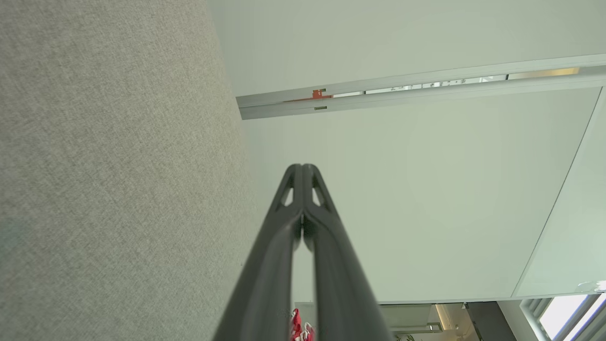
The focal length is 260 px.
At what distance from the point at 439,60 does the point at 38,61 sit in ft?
2.476

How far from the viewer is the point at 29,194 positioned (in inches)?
4.82

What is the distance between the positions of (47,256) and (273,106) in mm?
658

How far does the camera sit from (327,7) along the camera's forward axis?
0.604 meters

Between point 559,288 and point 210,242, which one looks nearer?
point 210,242

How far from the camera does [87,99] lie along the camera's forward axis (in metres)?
0.153

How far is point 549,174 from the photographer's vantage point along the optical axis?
819 millimetres

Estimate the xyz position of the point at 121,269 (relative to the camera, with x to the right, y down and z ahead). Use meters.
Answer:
(-0.122, 0.067, 0.173)

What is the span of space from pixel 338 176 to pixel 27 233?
78.5cm

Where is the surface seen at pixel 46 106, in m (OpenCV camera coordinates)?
(-0.137, -0.034, 0.130)

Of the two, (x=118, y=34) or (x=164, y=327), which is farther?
(x=164, y=327)

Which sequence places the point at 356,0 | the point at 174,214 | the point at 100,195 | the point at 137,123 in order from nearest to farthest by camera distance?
the point at 100,195
the point at 137,123
the point at 174,214
the point at 356,0

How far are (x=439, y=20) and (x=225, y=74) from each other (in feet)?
1.777

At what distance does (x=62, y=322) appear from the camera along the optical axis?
136 mm

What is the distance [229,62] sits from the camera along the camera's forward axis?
0.681m

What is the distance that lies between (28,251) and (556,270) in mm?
1510

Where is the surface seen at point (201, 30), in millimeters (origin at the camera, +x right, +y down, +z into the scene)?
(-122, -171, 306)

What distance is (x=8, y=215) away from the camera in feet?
0.374

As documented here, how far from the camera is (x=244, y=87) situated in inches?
28.20

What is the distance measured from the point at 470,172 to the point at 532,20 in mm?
431

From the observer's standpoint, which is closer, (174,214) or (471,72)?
(174,214)

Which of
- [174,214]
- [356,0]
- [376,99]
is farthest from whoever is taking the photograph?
[376,99]

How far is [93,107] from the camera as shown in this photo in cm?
15.7
